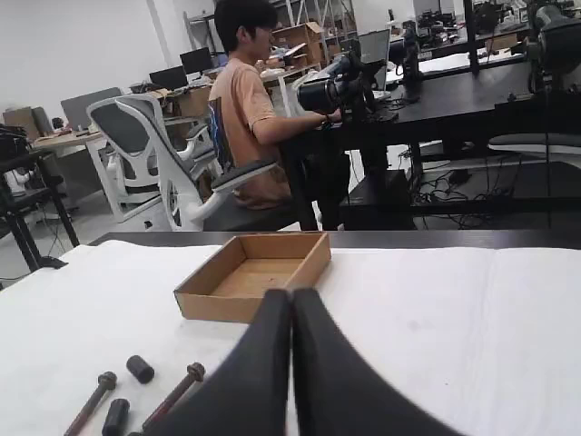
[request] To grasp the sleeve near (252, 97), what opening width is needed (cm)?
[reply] 10 centimeters
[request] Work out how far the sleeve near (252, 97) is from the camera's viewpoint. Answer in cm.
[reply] 157 centimeters
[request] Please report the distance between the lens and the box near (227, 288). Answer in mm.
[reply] 606 millimeters
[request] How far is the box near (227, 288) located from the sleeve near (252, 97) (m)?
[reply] 1.08 meters
